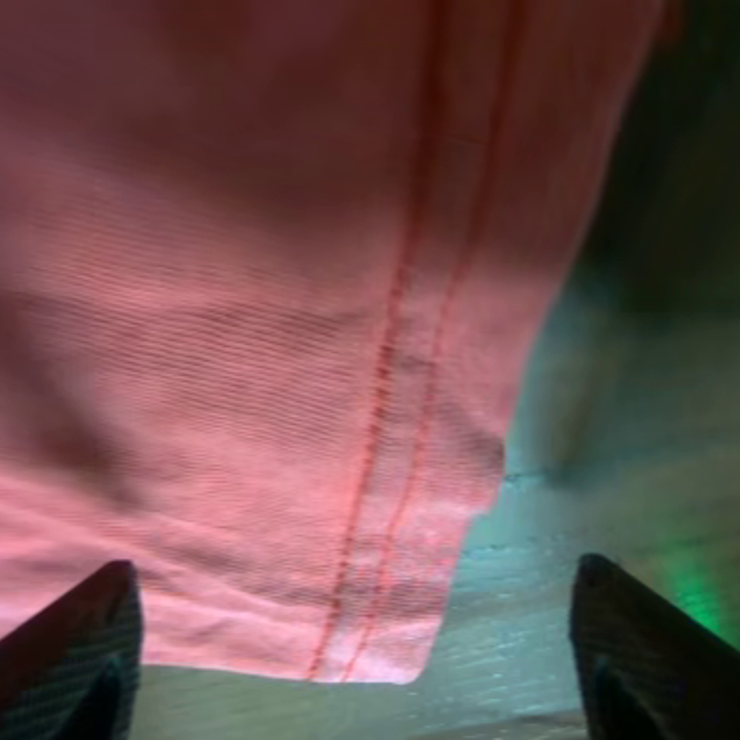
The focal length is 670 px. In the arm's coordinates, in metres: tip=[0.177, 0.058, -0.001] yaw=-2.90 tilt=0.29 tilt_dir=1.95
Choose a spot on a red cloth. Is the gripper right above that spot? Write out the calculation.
Red cloth: at (136, 245)
Where the gripper would land: (347, 527)
Gap right in the image ≈ -0.022 m
Gap up in the image ≈ 0.051 m
Image right, in the arm's axes = (cos(yaw), sin(yaw)) = (cos(-2.90), sin(-2.90)) = (-0.971, -0.239)
Image up, in the arm's axes = (-sin(yaw), cos(yaw)) = (0.239, -0.971)
Move = gap right × image right + gap up × image up = -0.022 × (-0.971, -0.239) + 0.051 × (0.239, -0.971) = (0.034, -0.044) m
Goal = tip + move = (0.177, 0.058) + (0.034, -0.044) = (0.211, 0.014) m
Length of the move = √(0.034² + (-0.044)²) = 0.056 m
Lined up (within 0.02 m)? 0.056 ≥ 0.02, so no
